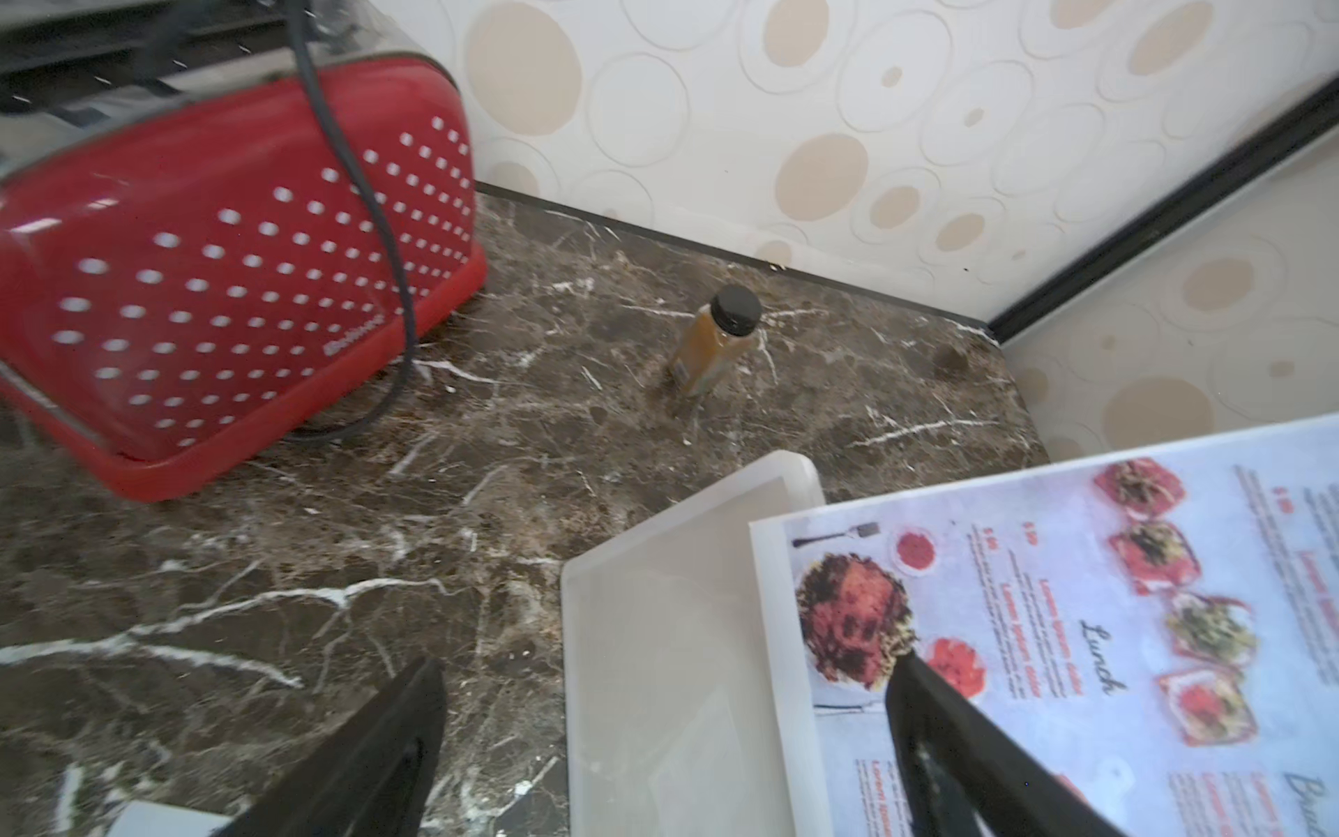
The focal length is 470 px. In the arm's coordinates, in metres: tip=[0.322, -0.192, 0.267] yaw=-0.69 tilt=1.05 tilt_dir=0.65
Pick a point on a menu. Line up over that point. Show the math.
Menu: pixel (1086, 616)
Where the gripper would land: (513, 707)
Error right in the image: about 0.122 m
Error up in the image: about 0.016 m
Image right, in the arm's axes = (cos(yaw), sin(yaw)) = (cos(-0.69), sin(-0.69)) = (0.771, -0.637)
Image up, in the arm's axes = (-sin(yaw), cos(yaw)) = (0.637, 0.771)
Move = error right * image right + error up * image up = 0.122 * (0.771, -0.637) + 0.016 * (0.637, 0.771) = (0.104, -0.065) m
Goal = tip + move = (0.322, -0.192) + (0.104, -0.065) = (0.426, -0.257) m
Distance to move = sqrt(0.104^2 + (-0.065)^2) = 0.123 m
Lined up to begin with (within 0.02 m)? 0.123 >= 0.02, so no
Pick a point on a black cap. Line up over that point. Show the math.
Black cap: pixel (737, 310)
Where the gripper would land: (513, 707)
Error right in the image: about 0.122 m
Error up in the image: about 0.259 m
Image right, in the arm's axes = (cos(yaw), sin(yaw)) = (cos(-0.69), sin(-0.69)) = (0.771, -0.637)
Image up, in the arm's axes = (-sin(yaw), cos(yaw)) = (0.637, 0.771)
Move = error right * image right + error up * image up = 0.122 * (0.771, -0.637) + 0.259 * (0.637, 0.771) = (0.259, 0.122) m
Goal = tip + move = (0.322, -0.192) + (0.259, 0.122) = (0.581, -0.070) m
Distance to move = sqrt(0.259^2 + 0.122^2) = 0.286 m
Lined up to begin with (within 0.02 m)? 0.286 >= 0.02, so no
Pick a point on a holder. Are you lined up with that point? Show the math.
Holder: pixel (690, 521)
Where the gripper would land: (513, 707)
Error right in the image: about 0.059 m
Error up in the image: about 0.075 m
Image right, in the arm's axes = (cos(yaw), sin(yaw)) = (cos(-0.69), sin(-0.69)) = (0.771, -0.637)
Image up, in the arm's axes = (-sin(yaw), cos(yaw)) = (0.637, 0.771)
Move = error right * image right + error up * image up = 0.059 * (0.771, -0.637) + 0.075 * (0.637, 0.771) = (0.093, 0.020) m
Goal = tip + move = (0.322, -0.192) + (0.093, 0.020) = (0.415, -0.172) m
Distance to move = sqrt(0.093^2 + 0.020^2) = 0.095 m
Lined up (within 0.02 m)? 0.095 >= 0.02, so no
